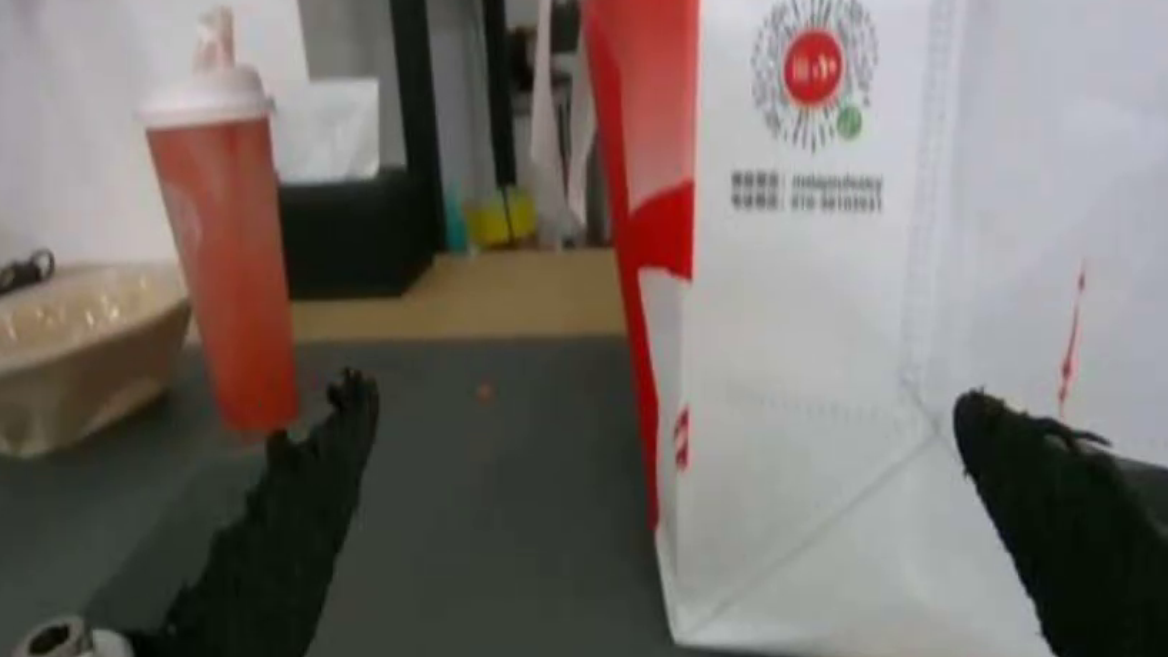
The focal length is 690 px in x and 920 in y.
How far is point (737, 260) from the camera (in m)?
0.28
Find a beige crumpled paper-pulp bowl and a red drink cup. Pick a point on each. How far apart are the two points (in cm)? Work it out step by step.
Beige crumpled paper-pulp bowl: pixel (52, 354), depth ≈ 46.7 cm
Red drink cup: pixel (224, 247), depth ≈ 48.1 cm
Gap in the image plane ≈ 12.5 cm
Depth gap = 48.1 - 46.7 = 1.4 cm
Distance = sqrt(gap in the image plane^2 + depth gap^2) = sqrt(12.5^2 + 1.4^2) = 12.6 cm
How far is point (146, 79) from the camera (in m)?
0.90
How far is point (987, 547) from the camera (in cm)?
28.2
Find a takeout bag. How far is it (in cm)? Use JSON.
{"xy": [978, 260], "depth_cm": 25.3}
